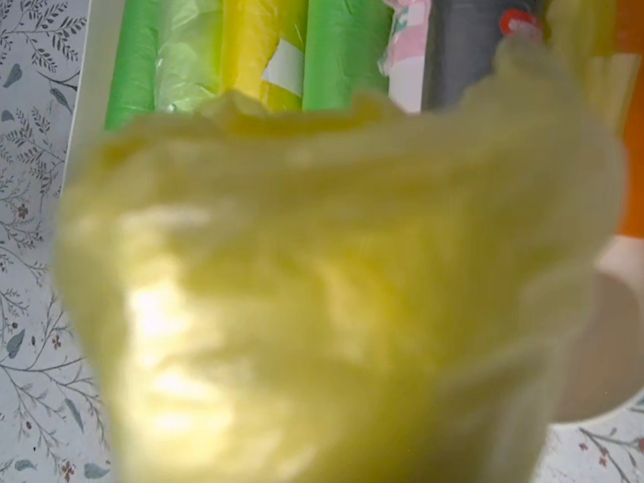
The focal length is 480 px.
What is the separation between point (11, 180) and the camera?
50.4 cm

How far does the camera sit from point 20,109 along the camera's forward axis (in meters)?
0.500

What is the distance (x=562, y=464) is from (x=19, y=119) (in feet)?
1.789

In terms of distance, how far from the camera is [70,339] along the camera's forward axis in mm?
455

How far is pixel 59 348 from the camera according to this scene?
1.514ft

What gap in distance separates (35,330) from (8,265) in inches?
2.84

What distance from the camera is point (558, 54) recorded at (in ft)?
0.617

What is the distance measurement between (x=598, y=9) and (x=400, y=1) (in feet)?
0.287

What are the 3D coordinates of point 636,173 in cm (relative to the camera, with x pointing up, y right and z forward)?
(2.9, 14.3, 20.8)

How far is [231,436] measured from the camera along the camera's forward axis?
5.4cm

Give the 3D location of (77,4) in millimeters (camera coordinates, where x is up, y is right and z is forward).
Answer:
(213, -233, 464)

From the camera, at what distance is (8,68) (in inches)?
20.17

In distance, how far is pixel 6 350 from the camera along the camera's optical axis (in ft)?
1.634

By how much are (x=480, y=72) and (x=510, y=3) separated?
26mm

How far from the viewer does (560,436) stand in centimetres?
26.4

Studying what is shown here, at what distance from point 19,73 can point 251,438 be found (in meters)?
0.568

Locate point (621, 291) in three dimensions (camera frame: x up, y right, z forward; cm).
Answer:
(-2.4, 15.7, 24.5)
